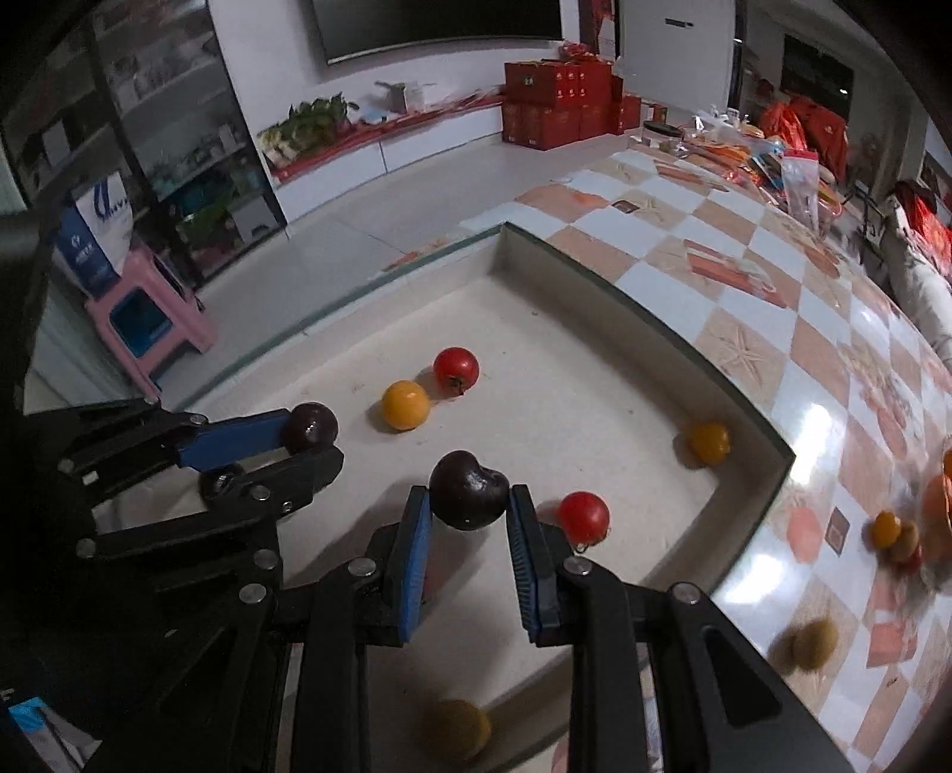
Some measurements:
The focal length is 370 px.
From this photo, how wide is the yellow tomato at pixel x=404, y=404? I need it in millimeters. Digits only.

22

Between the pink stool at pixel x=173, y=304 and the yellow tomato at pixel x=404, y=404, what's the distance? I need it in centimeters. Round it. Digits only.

126

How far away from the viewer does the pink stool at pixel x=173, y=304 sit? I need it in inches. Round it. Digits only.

35

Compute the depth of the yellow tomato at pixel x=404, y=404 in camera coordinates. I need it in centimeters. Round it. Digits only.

16

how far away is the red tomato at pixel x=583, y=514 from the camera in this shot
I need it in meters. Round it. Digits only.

0.13

